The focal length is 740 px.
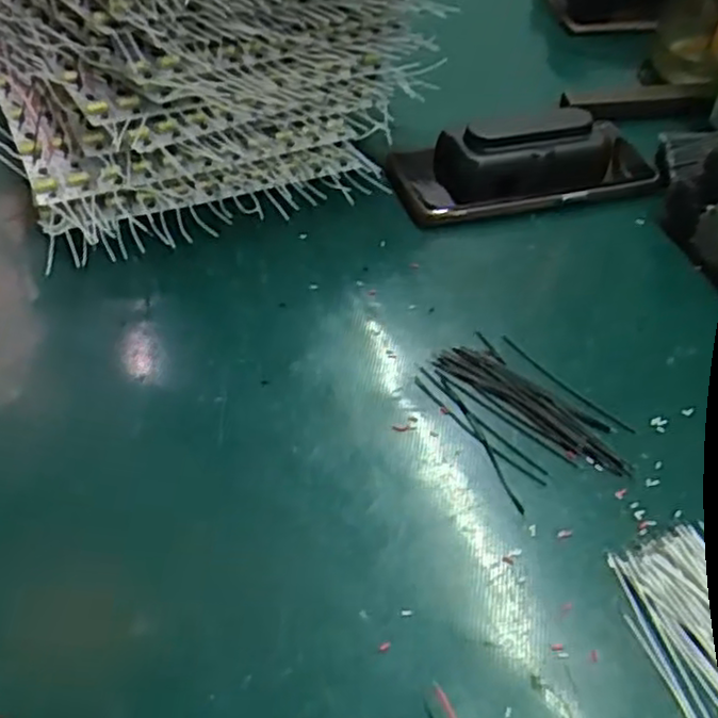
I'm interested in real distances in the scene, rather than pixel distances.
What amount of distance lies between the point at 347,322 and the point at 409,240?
0.252 feet

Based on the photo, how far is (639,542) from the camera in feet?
0.988

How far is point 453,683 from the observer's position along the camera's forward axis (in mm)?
261

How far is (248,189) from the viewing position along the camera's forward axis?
45.2 cm

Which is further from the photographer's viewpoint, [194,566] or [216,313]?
[216,313]

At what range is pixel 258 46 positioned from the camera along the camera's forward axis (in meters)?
0.430

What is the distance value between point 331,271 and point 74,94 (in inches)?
7.41

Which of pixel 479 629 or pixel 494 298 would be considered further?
pixel 494 298

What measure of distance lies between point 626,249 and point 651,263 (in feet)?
0.052

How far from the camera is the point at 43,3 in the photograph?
0.470 metres

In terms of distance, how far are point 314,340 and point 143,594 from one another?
0.500 ft

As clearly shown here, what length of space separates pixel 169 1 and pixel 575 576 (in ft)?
1.136

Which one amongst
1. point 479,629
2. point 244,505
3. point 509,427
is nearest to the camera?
point 479,629

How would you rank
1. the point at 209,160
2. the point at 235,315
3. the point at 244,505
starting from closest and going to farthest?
the point at 244,505, the point at 235,315, the point at 209,160

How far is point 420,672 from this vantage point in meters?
0.264

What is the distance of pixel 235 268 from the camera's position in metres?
0.413

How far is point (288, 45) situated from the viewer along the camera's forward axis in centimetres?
43.8

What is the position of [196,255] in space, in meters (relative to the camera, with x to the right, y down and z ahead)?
(-0.091, -0.058, 0.417)

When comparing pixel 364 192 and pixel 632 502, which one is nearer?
pixel 632 502

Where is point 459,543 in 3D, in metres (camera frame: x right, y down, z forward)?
(0.041, 0.075, 0.301)

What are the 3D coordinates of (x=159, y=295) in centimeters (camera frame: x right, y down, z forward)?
(-10.8, -3.4, 40.1)

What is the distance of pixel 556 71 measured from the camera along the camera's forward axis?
24.98 inches

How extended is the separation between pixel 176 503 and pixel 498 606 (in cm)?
13.7
